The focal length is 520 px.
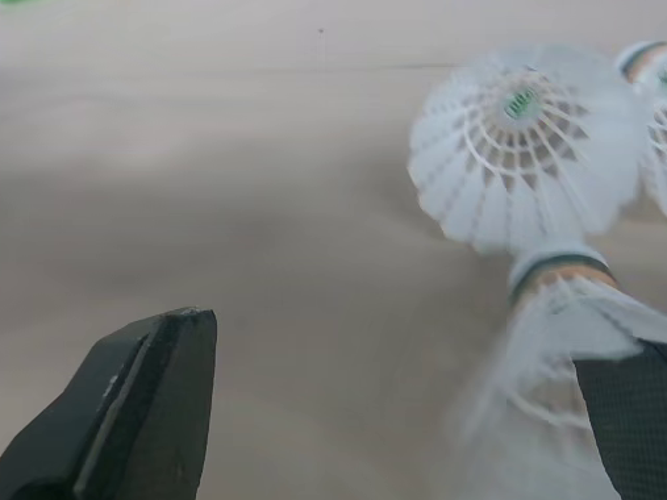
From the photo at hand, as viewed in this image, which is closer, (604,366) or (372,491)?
(604,366)

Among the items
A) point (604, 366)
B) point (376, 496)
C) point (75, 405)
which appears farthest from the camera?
point (376, 496)

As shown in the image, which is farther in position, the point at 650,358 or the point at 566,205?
the point at 566,205

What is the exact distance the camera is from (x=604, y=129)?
0.530 feet

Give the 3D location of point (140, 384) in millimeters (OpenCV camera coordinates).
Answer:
(-25, 17, 65)

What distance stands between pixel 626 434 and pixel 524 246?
93 mm

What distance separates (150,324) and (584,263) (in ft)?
0.347

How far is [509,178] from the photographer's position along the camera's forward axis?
0.173m

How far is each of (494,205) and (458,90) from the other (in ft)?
0.141

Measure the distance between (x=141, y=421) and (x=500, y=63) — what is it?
0.160 metres

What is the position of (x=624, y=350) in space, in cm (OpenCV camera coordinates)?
(4.4, 1.5, 7.7)

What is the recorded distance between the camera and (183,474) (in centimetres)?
7.4

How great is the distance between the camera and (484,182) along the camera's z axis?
0.176m

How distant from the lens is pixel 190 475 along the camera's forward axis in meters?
0.077

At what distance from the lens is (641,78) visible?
0.183 metres

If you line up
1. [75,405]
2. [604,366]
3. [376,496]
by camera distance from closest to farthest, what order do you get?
[75,405], [604,366], [376,496]

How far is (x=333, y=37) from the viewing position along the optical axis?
0.343m

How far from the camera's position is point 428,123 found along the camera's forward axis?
7.32 inches

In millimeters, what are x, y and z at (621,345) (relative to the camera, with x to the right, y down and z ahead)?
(44, 15, 78)

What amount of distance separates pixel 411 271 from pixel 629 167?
3.03 inches

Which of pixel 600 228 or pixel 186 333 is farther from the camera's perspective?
pixel 600 228

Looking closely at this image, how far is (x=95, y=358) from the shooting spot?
0.071 metres

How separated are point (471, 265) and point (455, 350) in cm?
3.9
